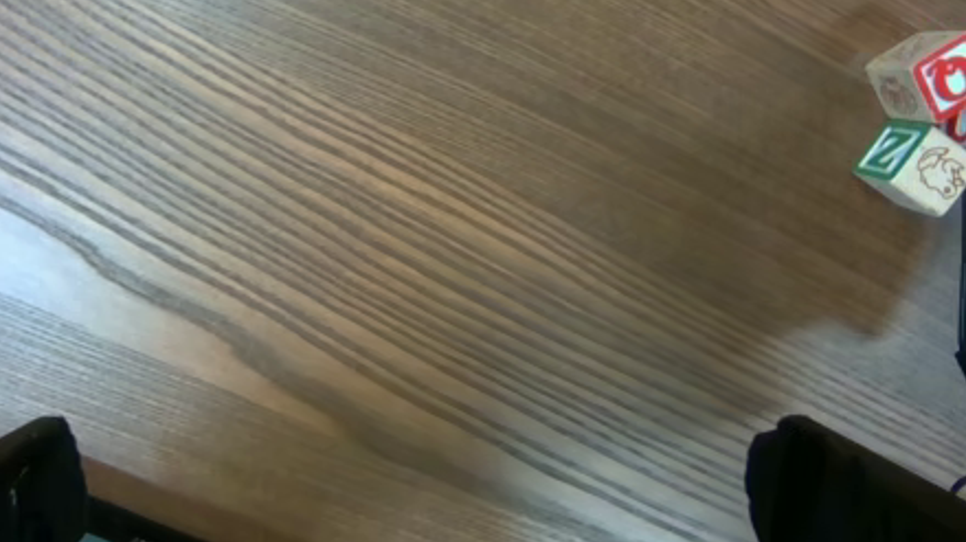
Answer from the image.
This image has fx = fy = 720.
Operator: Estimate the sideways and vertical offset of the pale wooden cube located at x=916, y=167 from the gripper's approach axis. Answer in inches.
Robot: right: 8.4 inches and down: 2.0 inches
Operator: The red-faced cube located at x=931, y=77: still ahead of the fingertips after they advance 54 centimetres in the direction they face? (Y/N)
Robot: N
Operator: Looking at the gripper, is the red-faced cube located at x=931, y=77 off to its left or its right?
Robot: right
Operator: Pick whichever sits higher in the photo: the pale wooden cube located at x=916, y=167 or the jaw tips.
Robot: the pale wooden cube located at x=916, y=167
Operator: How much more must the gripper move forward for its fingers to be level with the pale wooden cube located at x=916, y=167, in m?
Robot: ~0.213 metres
